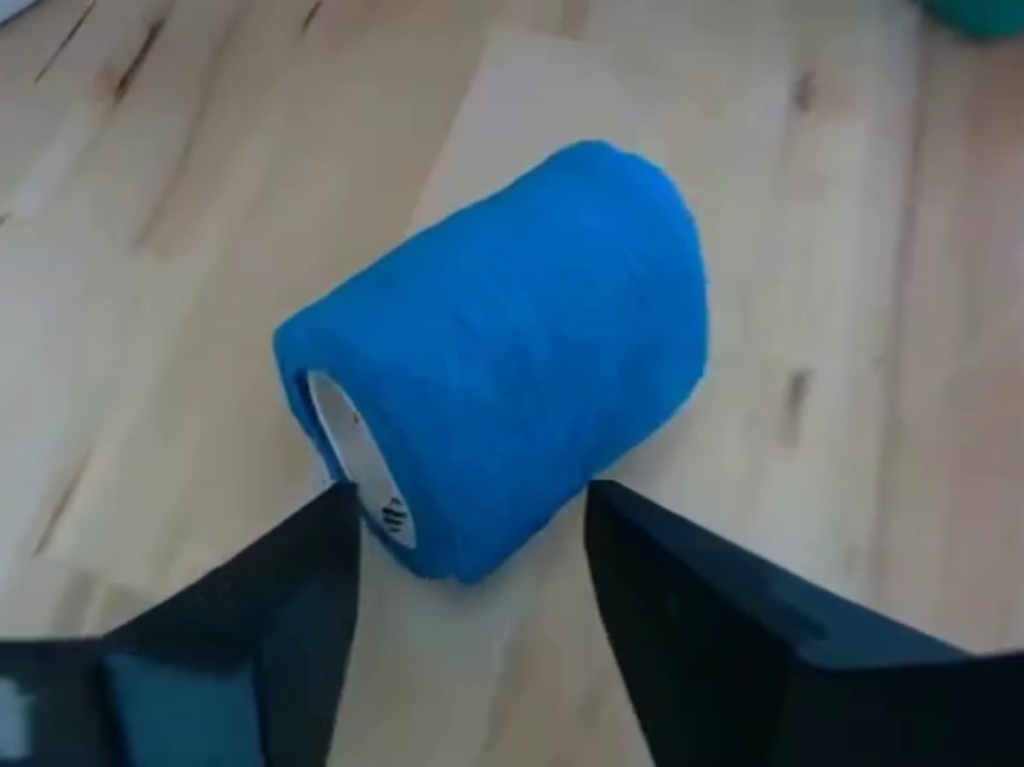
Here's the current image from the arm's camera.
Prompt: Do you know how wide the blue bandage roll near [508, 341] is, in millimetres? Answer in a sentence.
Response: The blue bandage roll near [508, 341] measures 45mm across.

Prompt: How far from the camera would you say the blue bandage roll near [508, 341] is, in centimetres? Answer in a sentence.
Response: Looking through the camera, the blue bandage roll near [508, 341] is about 9.3cm away.

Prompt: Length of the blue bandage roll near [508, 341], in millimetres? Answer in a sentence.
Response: The length of the blue bandage roll near [508, 341] is about 68mm.

